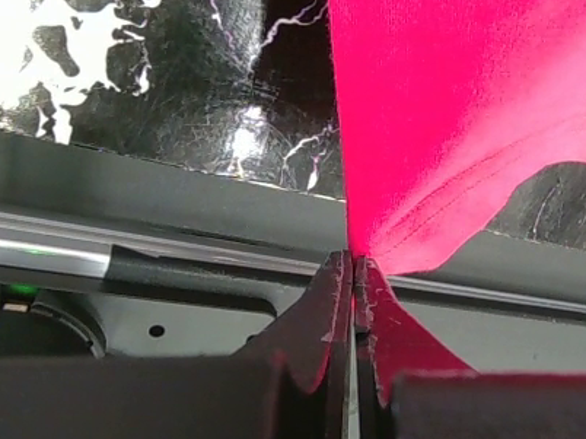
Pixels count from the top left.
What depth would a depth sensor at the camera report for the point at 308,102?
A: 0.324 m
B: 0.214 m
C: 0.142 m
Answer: B
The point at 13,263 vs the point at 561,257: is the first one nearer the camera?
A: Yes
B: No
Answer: A
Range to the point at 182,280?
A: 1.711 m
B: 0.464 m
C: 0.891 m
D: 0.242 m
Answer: D
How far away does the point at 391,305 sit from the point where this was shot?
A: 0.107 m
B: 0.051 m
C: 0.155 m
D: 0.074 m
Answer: A
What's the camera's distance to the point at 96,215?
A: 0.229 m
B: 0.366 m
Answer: A
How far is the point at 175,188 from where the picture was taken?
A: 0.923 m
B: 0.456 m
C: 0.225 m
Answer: C
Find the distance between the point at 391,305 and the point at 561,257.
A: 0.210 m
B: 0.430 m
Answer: A
